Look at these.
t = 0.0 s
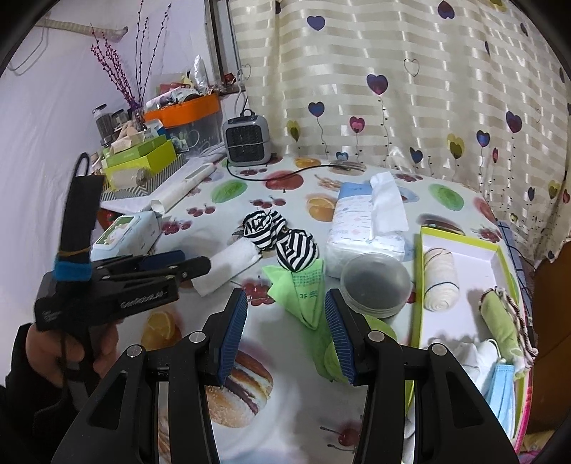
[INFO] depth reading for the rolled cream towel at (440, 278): 18.3 centimetres
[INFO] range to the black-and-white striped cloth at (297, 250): 27.0 centimetres
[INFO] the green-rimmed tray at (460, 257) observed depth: 25.2 centimetres
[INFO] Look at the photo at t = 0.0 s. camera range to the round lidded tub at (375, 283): 18.4 centimetres
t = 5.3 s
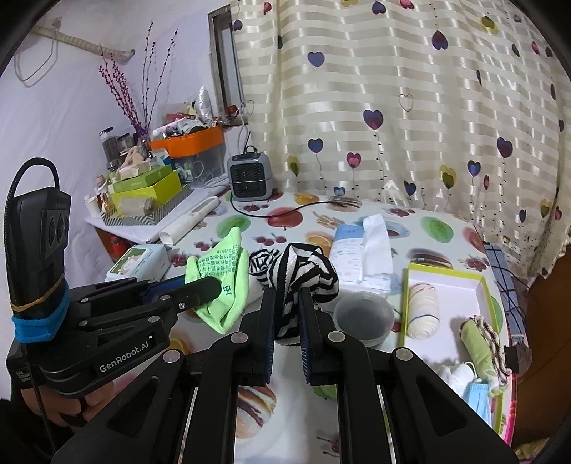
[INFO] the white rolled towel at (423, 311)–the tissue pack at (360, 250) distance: 11.8 centimetres
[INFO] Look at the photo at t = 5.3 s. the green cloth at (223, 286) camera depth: 16.5 centimetres
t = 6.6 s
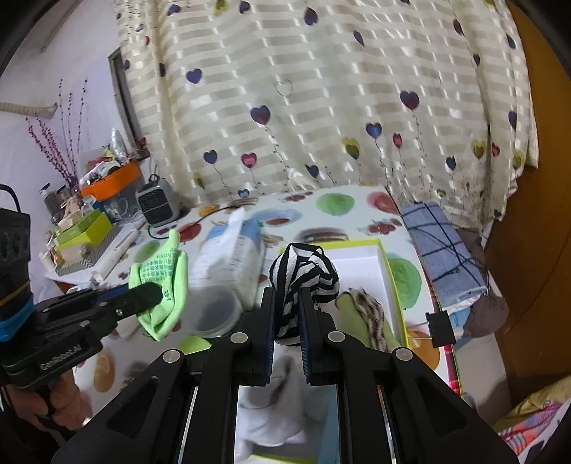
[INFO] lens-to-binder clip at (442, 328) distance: 19.5 centimetres
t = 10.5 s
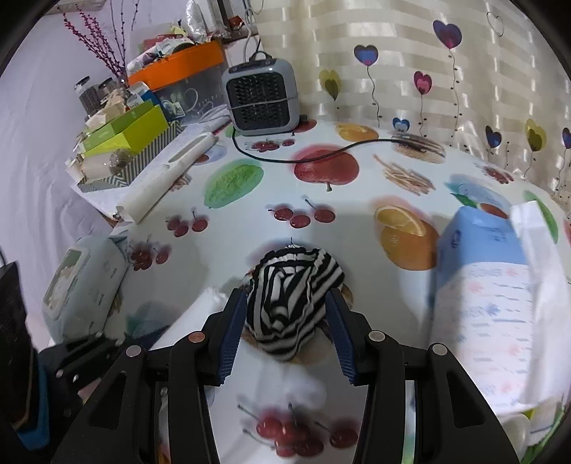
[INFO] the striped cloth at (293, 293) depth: 13.9 centimetres
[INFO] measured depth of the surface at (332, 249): 19.1 centimetres
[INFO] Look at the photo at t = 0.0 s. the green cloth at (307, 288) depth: 24.7 centimetres
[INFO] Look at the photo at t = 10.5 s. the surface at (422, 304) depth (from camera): 14.4 centimetres
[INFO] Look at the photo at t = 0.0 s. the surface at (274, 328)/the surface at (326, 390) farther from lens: the surface at (274, 328)
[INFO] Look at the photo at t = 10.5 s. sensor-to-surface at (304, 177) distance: 25.8 centimetres
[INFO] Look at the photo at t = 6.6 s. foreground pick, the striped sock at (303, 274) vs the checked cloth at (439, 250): the striped sock
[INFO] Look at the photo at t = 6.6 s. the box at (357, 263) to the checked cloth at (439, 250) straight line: 38.0 centimetres
